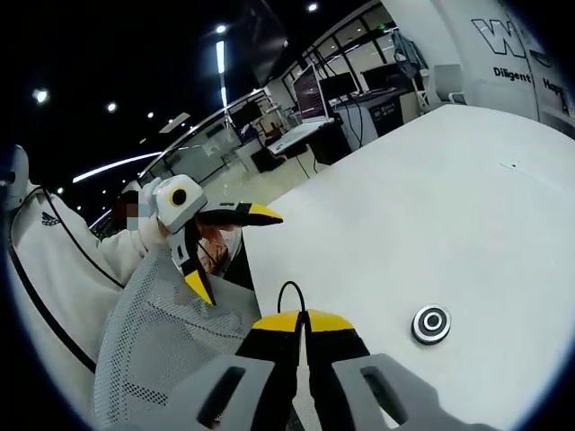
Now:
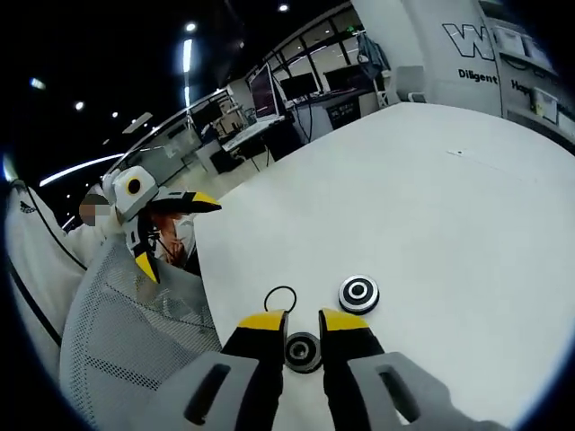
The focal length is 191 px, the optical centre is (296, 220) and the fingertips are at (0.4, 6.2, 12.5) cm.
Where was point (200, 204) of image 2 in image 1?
[258, 216]
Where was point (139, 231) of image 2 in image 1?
[187, 245]
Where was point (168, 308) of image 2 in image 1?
[220, 325]
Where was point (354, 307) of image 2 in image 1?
[427, 338]
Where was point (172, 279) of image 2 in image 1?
[224, 295]
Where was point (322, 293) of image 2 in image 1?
[390, 320]
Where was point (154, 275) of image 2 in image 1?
[208, 295]
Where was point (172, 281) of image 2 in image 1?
[223, 297]
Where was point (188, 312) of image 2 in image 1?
[241, 329]
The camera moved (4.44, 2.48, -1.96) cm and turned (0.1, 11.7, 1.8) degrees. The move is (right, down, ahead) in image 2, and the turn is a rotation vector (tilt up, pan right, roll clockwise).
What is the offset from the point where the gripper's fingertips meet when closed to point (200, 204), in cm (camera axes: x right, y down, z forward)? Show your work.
Same point in image 1: (258, 216)
Lens distortion: too large to triangulate
Depth by eye: about 25.6 cm
Right of the camera: about -14.1 cm
Down from the camera: about -2.5 cm
From the fingertips = (right, down, depth) - fingertips = (-14.1, -2.5, 25.6) - (0.4, 6.2, 12.5) = (-14.5, -8.7, 13.1) cm
Between the fingers? no
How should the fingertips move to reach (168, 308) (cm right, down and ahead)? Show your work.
Same point in image 1: (220, 325)
Lens distortion: large, but it has little effect on this depth
Corrected for the turn = (220, 325) rotated by (-0.1, -11.7, -1.8) degrees = (174, 340)
Disparity in y = 340 - 308 = 32 px
Pixels from centre = 340 - 220 = 120 px
Depth = (focal length * move down - pixels from centre * move ahead) / disparity = (191 * 2.48 - 120 * (-1.96)) / 32 = (473.68 - (-235.2)) / 32 = 708.88 / 32 = 22.2 cm
Right of the camera: about -19.7 cm
Down from the camera: about 13.5 cm
From the fingertips = (right, down, depth) - fingertips = (-19.7, 13.5, 22.2) - (0.4, 6.2, 12.5) = (-20.1, 7.3, 9.7) cm
Between the fingers? no
